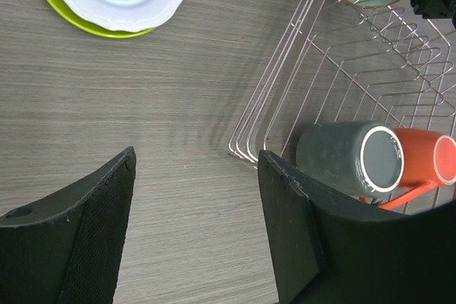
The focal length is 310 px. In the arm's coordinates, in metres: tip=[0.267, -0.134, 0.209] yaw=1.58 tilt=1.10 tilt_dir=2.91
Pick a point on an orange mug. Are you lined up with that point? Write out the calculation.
Orange mug: pixel (429, 149)
Where the gripper would land, going straight down: (125, 163)
Offset right in the picture ≈ 0.313 m
Offset up in the picture ≈ 0.015 m
Picture right, in the arm's axes = (cos(yaw), sin(yaw)) = (cos(1.58), sin(1.58)) = (-0.009, 1.000)
Picture up, in the arm's axes = (-sin(yaw), cos(yaw)) = (-1.000, -0.009)
Move = offset right * picture right + offset up * picture up = 0.313 * (-0.009, 1.000) + 0.015 * (-1.000, -0.009) = (-0.018, 0.313) m
New position = tip + move = (0.267, -0.134) + (-0.018, 0.313) = (0.249, 0.179) m
Distance to move = sqrt((-0.018)^2 + 0.313^2) = 0.314 m
Lined up (within 0.02 m)? 0.314 >= 0.02, so no
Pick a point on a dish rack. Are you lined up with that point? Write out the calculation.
Dish rack: pixel (347, 62)
Where the gripper would land, going straight down: (125, 163)
Offset right in the picture ≈ 0.337 m
Offset up in the picture ≈ 0.161 m
Picture right, in the arm's axes = (cos(yaw), sin(yaw)) = (cos(1.58), sin(1.58)) = (-0.009, 1.000)
Picture up, in the arm's axes = (-sin(yaw), cos(yaw)) = (-1.000, -0.009)
Move = offset right * picture right + offset up * picture up = 0.337 * (-0.009, 1.000) + 0.161 * (-1.000, -0.009) = (-0.164, 0.336) m
New position = tip + move = (0.267, -0.134) + (-0.164, 0.336) = (0.103, 0.202) m
Distance to move = sqrt((-0.164)^2 + 0.336^2) = 0.374 m
Lined up (within 0.02 m)? 0.374 >= 0.02, so no
